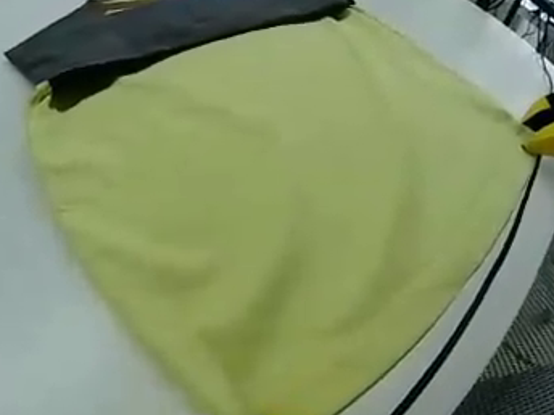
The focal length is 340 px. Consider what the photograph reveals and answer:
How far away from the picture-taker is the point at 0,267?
124 mm

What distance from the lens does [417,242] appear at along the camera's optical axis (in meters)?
0.17

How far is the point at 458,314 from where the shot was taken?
147 millimetres

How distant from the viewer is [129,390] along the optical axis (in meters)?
0.11

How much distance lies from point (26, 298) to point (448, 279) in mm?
205

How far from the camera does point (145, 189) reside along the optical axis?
0.16m

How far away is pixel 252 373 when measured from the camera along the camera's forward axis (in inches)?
4.59

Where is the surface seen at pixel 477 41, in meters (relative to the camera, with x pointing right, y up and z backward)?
(0.304, 0.268, -0.407)

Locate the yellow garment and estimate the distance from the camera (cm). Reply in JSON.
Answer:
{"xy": [274, 190], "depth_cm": 16.8}

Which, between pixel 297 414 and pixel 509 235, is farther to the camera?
pixel 509 235

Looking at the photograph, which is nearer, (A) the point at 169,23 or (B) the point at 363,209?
(B) the point at 363,209

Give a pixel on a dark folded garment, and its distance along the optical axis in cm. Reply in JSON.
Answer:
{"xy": [169, 15], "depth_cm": 27.8}

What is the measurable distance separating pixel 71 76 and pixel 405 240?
0.23 metres

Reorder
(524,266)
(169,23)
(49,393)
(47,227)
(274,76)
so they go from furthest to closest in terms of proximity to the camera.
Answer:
(169,23), (274,76), (524,266), (47,227), (49,393)

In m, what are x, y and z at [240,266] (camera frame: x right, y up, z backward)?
(-0.015, -0.025, -0.141)

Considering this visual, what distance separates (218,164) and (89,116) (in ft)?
0.31

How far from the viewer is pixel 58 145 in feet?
0.55

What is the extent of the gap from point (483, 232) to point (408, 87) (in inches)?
5.32

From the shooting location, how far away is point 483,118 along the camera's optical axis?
259 millimetres
